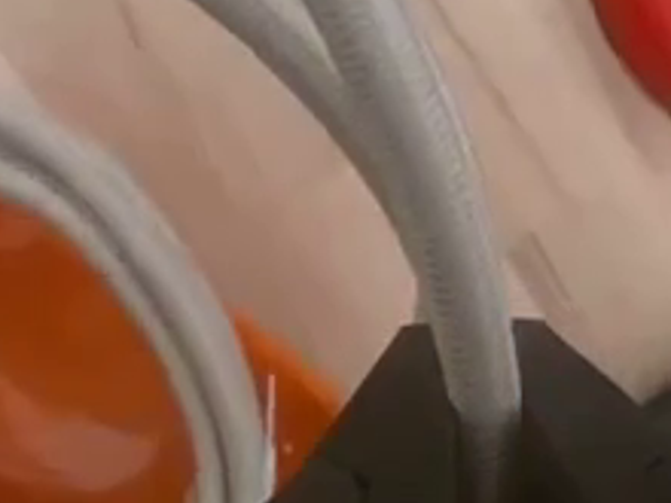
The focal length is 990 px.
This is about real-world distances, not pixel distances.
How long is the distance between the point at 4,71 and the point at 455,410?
23.9 centimetres

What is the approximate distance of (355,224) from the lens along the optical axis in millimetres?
308

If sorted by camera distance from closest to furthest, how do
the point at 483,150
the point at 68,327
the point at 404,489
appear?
the point at 404,489 → the point at 68,327 → the point at 483,150

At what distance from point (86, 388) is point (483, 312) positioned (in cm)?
22.5

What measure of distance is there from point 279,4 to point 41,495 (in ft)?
0.774

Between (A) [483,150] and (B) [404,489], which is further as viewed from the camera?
(A) [483,150]

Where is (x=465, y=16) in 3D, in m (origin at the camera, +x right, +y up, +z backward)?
(0.042, 0.076, -0.314)

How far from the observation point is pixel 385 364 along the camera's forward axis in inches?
3.67

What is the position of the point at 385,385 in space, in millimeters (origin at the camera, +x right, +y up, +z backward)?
(5, -12, -88)

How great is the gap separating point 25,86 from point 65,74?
0.039 ft

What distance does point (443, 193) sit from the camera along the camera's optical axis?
80 mm

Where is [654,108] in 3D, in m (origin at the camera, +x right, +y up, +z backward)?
(0.107, 0.048, -0.326)

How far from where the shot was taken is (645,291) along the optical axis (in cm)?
32.6

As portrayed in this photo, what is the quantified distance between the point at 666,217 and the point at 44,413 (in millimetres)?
206

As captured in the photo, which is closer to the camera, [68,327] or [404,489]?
[404,489]

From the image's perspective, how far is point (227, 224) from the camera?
0.988 feet

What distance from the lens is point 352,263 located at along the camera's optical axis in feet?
1.010

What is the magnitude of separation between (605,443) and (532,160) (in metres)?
0.250

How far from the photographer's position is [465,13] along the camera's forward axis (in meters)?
0.314

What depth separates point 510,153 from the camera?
12.48 inches

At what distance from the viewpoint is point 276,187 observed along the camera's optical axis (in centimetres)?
30.4

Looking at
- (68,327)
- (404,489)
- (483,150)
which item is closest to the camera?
(404,489)
